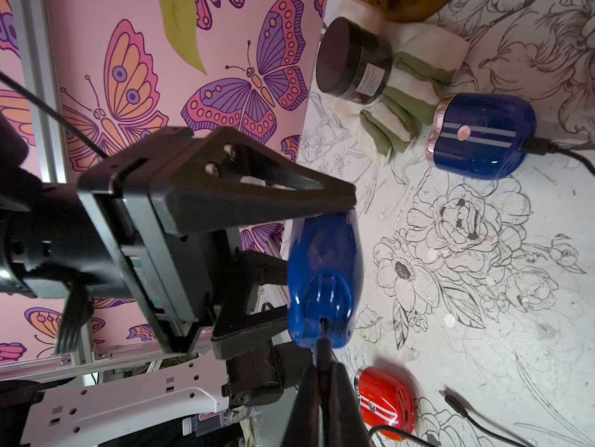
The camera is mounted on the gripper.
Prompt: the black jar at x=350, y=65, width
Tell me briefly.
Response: roughly 8.4cm

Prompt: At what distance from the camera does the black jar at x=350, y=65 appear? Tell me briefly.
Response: 27.0cm from the camera.

